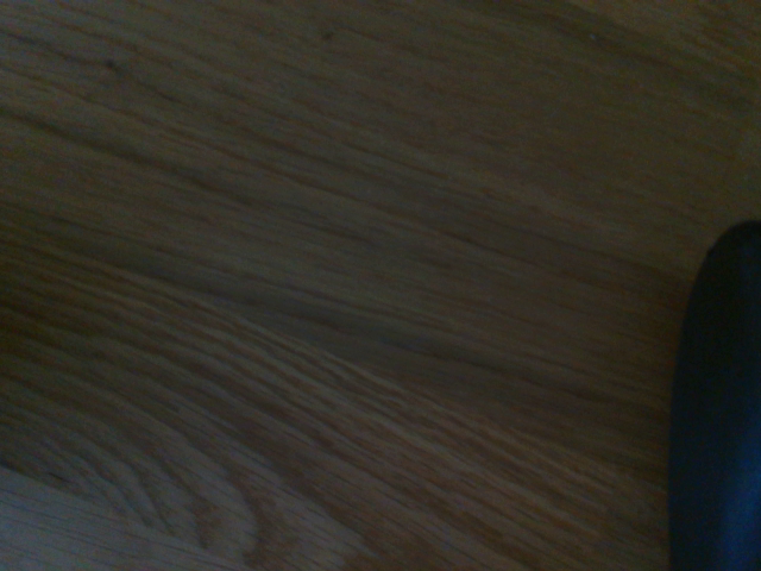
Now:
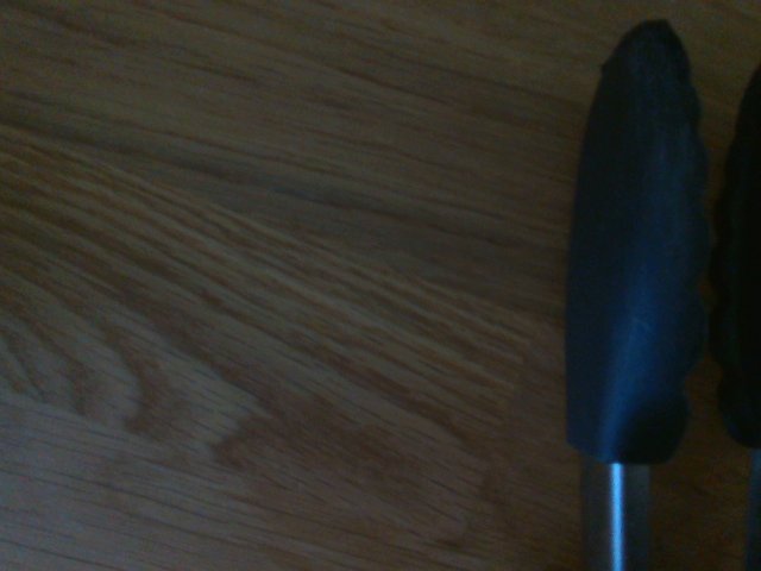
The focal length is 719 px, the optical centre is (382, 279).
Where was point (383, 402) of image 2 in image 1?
[478, 545]
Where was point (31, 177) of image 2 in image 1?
[165, 324]
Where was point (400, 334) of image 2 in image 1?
[494, 481]
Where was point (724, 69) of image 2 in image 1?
out of view
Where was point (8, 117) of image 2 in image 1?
[146, 267]
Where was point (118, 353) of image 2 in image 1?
[238, 491]
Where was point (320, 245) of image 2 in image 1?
[422, 394]
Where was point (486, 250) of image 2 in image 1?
[574, 403]
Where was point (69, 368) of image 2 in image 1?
[194, 503]
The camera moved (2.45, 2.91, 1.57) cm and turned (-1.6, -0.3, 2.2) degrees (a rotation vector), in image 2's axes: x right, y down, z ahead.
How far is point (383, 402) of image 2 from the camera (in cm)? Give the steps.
Same point in image 1: (478, 545)
Lens distortion: small
Without the rotation = (478, 545) rotated by (1.6, 0.3, -2.2) degrees = (491, 519)
Disparity in y = 519 - 402 = 117 px
Pixels from centre = 519 - 279 = 240 px
Depth = (focal length * move down - pixels from centre * move ahead) / disparity = (719 * 2.91 - 240 * 1.57) / 117 = (2092.29 - 376.8) / 117 = 1715.49 / 117 = 14.7 cm
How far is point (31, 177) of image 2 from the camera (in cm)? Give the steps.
Same point in image 1: (165, 324)
Lens distortion: small
Without the rotation = (165, 324) rotated by (1.6, 0.3, -2.2) degrees = (171, 312)
Disparity in x = 171 - 31 = 140 px
Pixels from centre = 171 - 382 = -211 px
Depth = (focal length * move right - pixels from centre * move ahead) / disparity = (719 * 2.45 - (-211) * 1.57) / 140 = (1761.55 - (-331.27)) / 140 = 2092.82 / 140 = 14.9 cm
